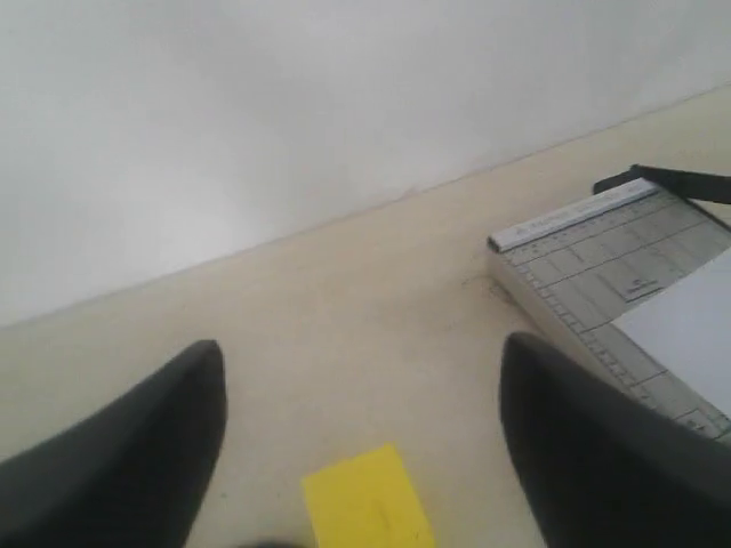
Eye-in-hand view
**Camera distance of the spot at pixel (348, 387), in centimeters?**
~44.4 centimeters

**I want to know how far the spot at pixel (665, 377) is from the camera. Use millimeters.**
~375 millimeters

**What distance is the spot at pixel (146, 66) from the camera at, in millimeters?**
~441 millimeters

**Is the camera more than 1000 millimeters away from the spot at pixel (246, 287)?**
no

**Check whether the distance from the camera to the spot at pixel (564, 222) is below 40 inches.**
yes

